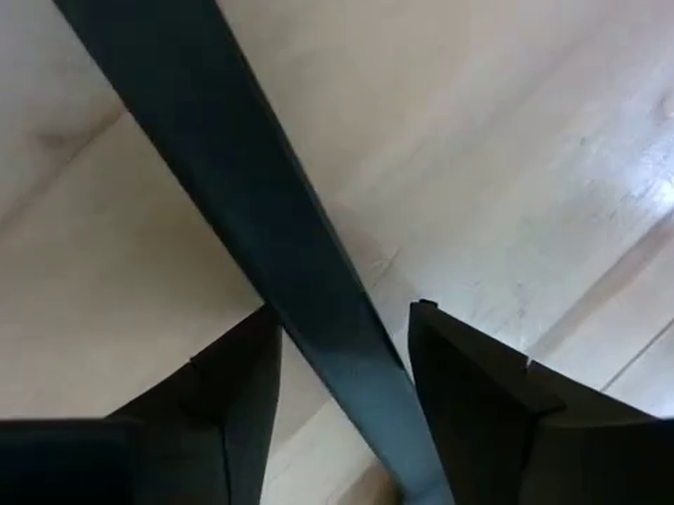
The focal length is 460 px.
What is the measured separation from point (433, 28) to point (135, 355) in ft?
0.341

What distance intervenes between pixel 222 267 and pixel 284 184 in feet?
0.085

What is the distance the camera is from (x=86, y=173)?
0.297 ft

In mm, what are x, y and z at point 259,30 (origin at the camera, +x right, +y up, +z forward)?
(-16, 46, 93)

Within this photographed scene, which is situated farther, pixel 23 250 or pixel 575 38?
pixel 575 38

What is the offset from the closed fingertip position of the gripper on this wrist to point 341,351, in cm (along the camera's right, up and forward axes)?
(-0.3, -0.7, 0.9)

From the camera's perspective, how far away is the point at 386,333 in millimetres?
124

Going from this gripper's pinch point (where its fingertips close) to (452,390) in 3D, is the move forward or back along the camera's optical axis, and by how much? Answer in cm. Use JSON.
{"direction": "back", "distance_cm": 2.8}

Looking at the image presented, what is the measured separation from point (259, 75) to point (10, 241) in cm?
6.2

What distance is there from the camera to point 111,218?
0.095 m

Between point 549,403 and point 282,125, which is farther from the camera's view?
point 282,125

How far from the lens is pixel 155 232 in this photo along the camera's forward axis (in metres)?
0.099

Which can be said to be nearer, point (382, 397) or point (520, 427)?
point (520, 427)

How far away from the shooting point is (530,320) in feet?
0.493

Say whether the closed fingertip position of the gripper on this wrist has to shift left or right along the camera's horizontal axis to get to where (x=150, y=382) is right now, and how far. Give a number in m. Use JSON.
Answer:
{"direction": "left", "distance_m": 0.051}

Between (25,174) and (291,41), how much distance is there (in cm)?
6.0

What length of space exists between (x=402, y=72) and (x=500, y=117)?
0.102 ft

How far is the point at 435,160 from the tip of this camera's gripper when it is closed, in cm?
4.7

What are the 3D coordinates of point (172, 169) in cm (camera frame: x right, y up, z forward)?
(-3.4, 1.7, 9.2)

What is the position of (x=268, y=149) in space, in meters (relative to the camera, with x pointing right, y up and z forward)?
(-0.014, 0.021, 0.093)

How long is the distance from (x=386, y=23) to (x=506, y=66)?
3.4 centimetres

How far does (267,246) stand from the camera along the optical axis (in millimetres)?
101

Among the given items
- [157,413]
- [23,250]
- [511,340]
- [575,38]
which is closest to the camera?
[157,413]

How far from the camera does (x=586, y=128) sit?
13.1cm

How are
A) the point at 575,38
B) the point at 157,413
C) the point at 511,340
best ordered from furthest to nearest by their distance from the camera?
the point at 511,340, the point at 575,38, the point at 157,413

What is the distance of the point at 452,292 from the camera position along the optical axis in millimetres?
135

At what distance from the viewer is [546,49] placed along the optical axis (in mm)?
118
